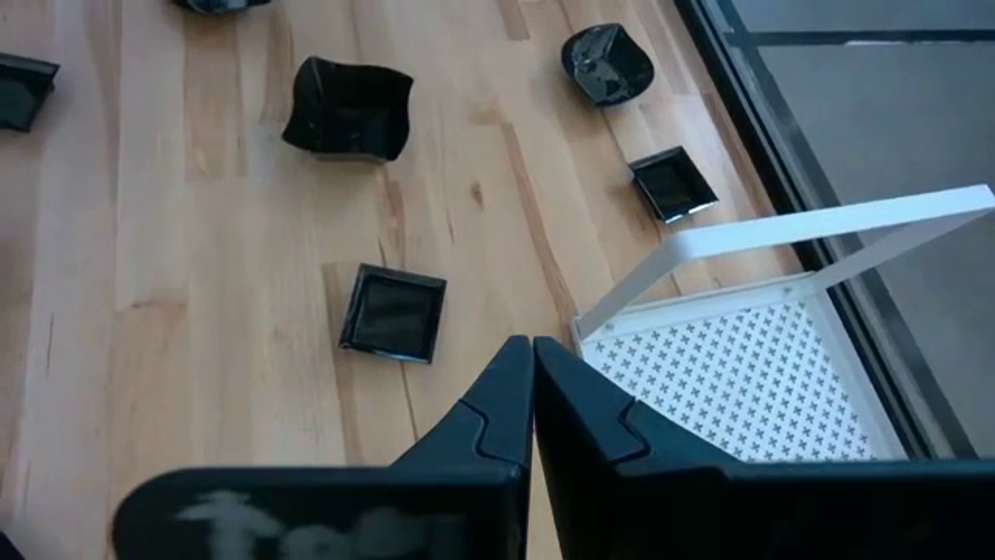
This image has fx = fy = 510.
Does a 10 cm opening suffice to grasp the small square black plate located at <395, 304> across its width? (Y/N)
Y
Check whether the black dish located at <607, 63> measures more than 10 cm from side to side. (Y/N)
N
How much is the distance from the black dish located at <607, 63> to the small square black plate located at <395, 304>?
Straight line: 30.4 cm.
Distance from camera: which is greater, the black dish located at <607, 63> or the small square black plate located at <395, 304>?
The black dish.
